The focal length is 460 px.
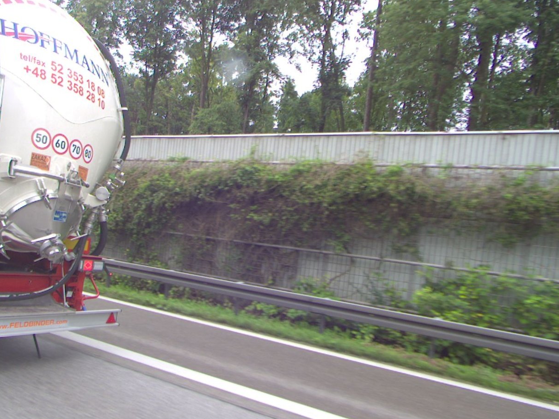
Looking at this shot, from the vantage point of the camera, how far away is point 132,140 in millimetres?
4207

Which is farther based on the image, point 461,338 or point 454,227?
point 454,227

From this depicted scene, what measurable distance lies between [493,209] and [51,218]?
8255mm

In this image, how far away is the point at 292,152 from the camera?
11.9 meters

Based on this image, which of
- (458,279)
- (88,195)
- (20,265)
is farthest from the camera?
(458,279)

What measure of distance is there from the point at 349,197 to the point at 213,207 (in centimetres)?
363

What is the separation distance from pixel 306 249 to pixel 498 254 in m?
3.95

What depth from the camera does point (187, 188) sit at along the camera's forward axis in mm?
12201

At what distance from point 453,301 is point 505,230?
1610mm

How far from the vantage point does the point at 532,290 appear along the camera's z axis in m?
9.43

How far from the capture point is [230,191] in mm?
11912

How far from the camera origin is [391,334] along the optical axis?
990 cm

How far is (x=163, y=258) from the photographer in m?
13.0

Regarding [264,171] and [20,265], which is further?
[264,171]

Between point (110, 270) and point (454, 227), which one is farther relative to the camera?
point (454, 227)

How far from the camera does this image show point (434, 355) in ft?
26.6

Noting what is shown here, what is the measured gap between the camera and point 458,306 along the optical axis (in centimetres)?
974

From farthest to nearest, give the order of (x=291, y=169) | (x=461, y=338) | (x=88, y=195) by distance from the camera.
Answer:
(x=291, y=169) → (x=461, y=338) → (x=88, y=195)

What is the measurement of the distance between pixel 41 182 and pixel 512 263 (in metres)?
8.77

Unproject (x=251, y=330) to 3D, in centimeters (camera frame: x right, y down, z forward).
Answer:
(-54, 222, 851)

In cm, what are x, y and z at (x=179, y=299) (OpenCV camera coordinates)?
(-264, 227, 1169)

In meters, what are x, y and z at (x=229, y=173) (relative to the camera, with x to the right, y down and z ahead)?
(-1.30, -0.89, 11.69)

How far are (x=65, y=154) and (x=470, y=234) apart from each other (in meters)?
8.55
